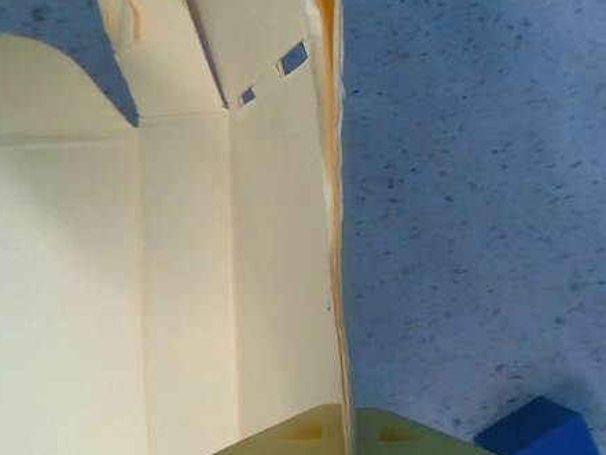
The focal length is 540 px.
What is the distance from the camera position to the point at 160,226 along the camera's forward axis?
0.696 ft

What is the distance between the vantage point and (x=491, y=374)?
0.239 m

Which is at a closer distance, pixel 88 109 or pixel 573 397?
pixel 88 109

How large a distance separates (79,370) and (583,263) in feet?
0.745

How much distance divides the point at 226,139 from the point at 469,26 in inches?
5.30

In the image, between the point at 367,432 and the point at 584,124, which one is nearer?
the point at 367,432

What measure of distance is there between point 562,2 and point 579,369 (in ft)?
0.588

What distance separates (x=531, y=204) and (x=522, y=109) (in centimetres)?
4.6

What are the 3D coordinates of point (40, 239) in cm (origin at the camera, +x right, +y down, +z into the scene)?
(-10.2, 0.5, 21.8)

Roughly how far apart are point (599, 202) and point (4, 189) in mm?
261

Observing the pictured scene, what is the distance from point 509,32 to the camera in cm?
25.3

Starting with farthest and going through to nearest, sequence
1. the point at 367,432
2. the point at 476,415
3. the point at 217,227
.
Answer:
1. the point at 476,415
2. the point at 217,227
3. the point at 367,432

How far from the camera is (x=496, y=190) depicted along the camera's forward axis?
24.6cm

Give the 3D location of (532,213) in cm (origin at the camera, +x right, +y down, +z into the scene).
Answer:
(10.9, -0.7, 24.7)

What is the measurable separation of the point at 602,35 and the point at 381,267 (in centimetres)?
16.2

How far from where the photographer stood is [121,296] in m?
0.216

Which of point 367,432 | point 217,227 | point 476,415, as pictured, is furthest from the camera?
point 476,415

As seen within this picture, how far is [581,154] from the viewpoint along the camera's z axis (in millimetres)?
251

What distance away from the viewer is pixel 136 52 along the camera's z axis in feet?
0.653

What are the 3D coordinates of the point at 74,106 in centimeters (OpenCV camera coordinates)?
(-8.7, -4.6, 21.3)

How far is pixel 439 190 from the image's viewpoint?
0.244m

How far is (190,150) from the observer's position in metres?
0.206

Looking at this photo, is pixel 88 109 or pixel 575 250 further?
pixel 575 250
